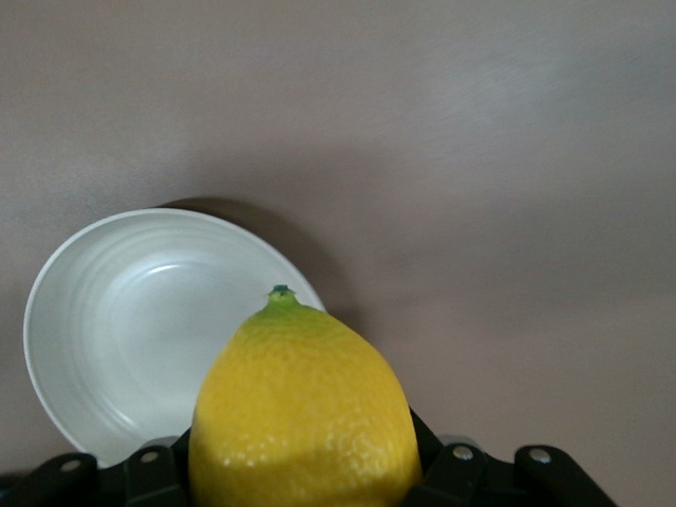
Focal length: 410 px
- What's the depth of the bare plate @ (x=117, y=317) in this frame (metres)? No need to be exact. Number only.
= 0.25
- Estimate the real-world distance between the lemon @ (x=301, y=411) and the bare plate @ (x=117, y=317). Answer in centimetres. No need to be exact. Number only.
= 20
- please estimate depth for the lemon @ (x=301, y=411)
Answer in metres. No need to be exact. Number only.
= 0.10
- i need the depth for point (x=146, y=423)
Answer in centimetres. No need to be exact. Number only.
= 27
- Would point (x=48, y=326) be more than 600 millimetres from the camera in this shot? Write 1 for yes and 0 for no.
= 0
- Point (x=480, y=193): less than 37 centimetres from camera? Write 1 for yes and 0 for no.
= 1
